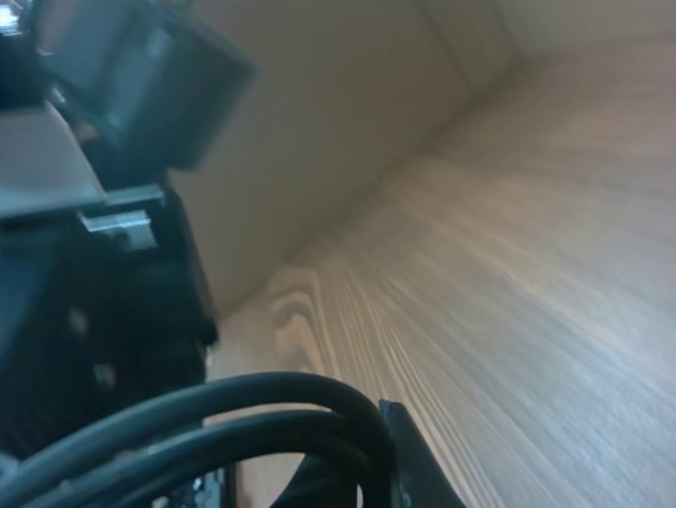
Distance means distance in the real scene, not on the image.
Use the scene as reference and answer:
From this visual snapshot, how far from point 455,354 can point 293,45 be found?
1.899ft

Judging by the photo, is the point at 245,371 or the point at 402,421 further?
the point at 245,371

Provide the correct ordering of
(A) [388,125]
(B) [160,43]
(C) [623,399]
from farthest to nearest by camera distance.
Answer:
(A) [388,125] → (C) [623,399] → (B) [160,43]

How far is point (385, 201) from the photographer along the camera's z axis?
0.77m

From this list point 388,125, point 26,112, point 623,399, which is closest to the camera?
point 26,112

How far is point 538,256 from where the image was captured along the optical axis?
0.43m

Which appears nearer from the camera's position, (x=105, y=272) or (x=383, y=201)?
(x=105, y=272)

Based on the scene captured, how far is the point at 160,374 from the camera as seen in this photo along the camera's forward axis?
6.50 inches

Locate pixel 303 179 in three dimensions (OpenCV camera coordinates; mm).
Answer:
(-59, -132, 832)

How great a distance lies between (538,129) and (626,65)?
0.432 ft

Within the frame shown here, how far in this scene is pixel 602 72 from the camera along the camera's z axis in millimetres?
591

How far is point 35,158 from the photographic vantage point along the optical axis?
0.444 ft

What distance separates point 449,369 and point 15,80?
367 millimetres

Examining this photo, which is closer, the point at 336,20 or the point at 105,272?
the point at 105,272

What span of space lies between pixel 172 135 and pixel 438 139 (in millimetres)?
666

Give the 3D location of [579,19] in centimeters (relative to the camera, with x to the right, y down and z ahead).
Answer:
(35.2, -34.2, 64.5)

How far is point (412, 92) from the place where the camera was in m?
0.82

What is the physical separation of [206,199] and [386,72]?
380 mm

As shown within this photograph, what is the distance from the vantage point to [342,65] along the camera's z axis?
0.78m

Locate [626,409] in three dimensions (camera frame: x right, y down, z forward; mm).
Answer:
(182, 98, 277)

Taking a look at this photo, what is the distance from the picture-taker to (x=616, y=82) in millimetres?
550

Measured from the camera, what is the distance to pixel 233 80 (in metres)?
0.20

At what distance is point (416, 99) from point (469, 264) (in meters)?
0.44
